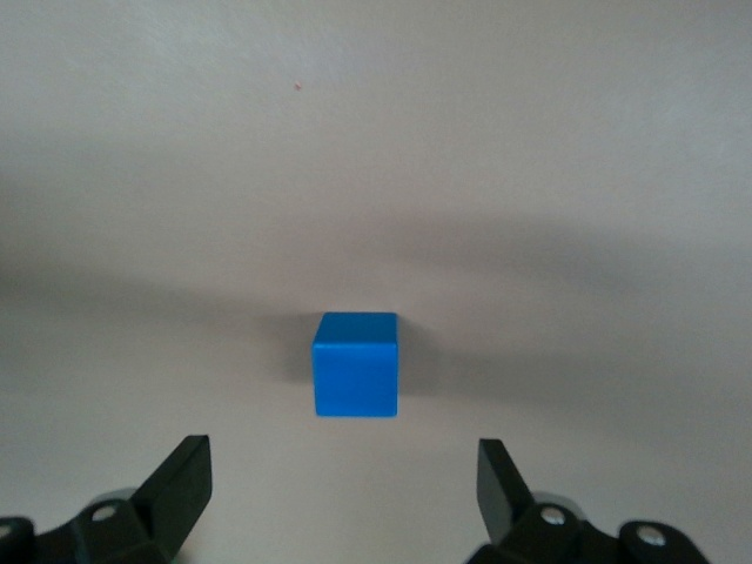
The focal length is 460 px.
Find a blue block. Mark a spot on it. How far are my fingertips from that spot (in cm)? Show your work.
Where the fingertips would meet: pixel (348, 449), depth ~ 16.4 cm
Blue block: pixel (354, 349), depth ~ 26.2 cm
Forward = object depth - fingertip depth = 26.2 - 16.4 = 9.8 cm
Right of the fingertips ~ -0.3 cm
Down from the fingertips ~ -2.2 cm
Distance = sqrt(forward**2 + right**2 + down**2) = sqrt(9.8**2 + (-0.3)**2 + (-2.2)**2) = 10.0 cm
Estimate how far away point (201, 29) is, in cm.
25.3
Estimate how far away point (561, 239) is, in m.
0.29
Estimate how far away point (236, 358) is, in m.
0.32
